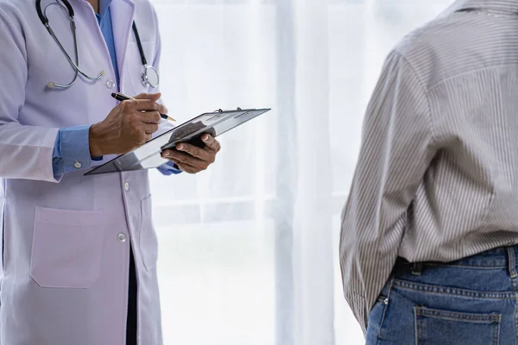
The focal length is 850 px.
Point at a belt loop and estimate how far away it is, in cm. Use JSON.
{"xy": [512, 261], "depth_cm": 127.6}
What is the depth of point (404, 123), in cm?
125.6
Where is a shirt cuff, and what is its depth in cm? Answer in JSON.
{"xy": [72, 150], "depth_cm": 143.6}
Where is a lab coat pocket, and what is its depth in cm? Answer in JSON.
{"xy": [66, 247], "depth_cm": 149.3}
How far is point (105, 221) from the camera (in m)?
1.52
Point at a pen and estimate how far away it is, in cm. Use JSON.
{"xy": [127, 97], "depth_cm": 148.5}
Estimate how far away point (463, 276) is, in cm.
127.5
